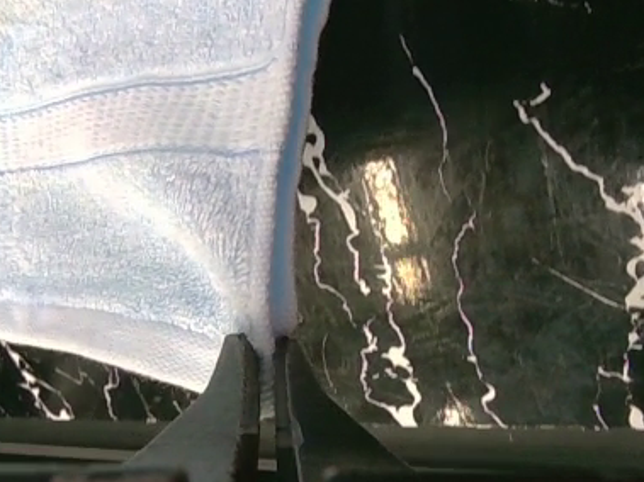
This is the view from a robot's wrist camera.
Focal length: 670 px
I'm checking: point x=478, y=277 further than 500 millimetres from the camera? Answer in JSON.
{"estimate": false}
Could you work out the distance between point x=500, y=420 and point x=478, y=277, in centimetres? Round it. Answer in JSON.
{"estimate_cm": 6}
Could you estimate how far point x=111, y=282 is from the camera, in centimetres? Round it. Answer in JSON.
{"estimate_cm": 23}
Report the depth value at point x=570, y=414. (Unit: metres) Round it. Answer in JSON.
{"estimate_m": 0.24}
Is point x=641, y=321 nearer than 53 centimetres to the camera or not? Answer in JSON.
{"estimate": true}
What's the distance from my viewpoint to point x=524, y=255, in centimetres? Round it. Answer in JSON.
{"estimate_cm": 22}
